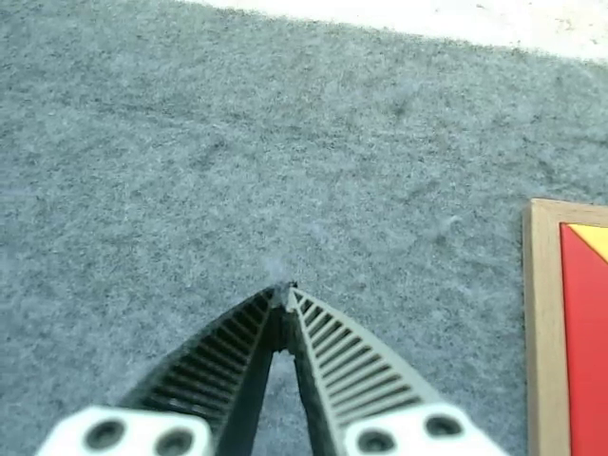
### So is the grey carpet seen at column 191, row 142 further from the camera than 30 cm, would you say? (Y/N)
N.

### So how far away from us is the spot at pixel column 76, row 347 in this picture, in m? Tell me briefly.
The spot at pixel column 76, row 347 lies at roughly 0.17 m from the camera.

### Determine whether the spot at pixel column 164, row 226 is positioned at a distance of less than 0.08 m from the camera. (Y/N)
N.

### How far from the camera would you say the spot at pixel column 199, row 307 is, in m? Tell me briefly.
The spot at pixel column 199, row 307 has a depth from the camera of 0.17 m.

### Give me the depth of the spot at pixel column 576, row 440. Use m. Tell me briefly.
The spot at pixel column 576, row 440 has a depth from the camera of 0.14 m.

